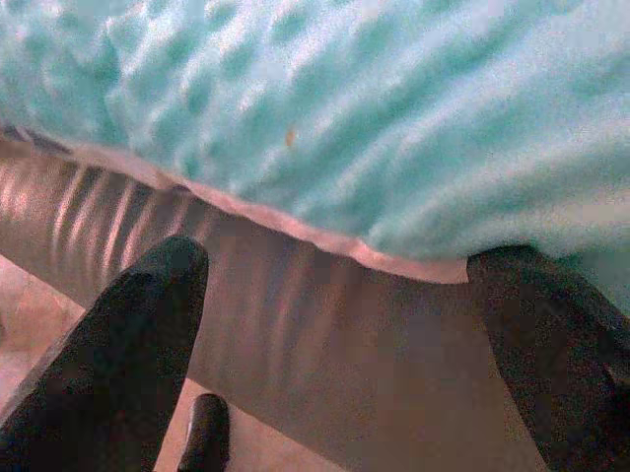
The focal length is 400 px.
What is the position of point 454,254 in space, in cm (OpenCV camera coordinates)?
(3.2, 0.4, 9.1)

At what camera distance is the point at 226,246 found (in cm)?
20.4

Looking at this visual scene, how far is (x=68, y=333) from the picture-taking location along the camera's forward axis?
2.57 inches

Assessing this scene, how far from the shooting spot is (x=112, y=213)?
0.749ft

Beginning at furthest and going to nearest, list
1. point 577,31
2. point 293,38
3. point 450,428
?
point 450,428 → point 293,38 → point 577,31

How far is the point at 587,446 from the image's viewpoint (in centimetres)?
6.3

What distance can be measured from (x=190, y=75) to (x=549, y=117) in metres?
0.088

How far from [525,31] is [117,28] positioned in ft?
0.368

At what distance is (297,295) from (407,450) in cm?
8.2

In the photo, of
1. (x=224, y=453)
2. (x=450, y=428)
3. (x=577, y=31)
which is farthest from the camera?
(x=224, y=453)

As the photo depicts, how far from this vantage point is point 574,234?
79mm

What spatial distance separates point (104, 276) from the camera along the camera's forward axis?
231 mm

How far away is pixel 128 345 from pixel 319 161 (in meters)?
0.059

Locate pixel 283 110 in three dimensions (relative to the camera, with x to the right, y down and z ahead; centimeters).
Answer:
(-0.8, -3.1, 9.7)

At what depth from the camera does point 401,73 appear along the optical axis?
80 millimetres

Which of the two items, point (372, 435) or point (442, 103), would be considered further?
point (372, 435)

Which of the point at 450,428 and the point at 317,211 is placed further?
the point at 450,428

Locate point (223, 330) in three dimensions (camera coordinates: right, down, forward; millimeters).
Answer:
(-48, 49, 206)

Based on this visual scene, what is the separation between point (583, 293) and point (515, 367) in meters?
0.023

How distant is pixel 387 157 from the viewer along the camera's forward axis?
0.283 ft

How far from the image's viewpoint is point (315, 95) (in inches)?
3.60

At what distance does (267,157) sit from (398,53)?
0.138 ft
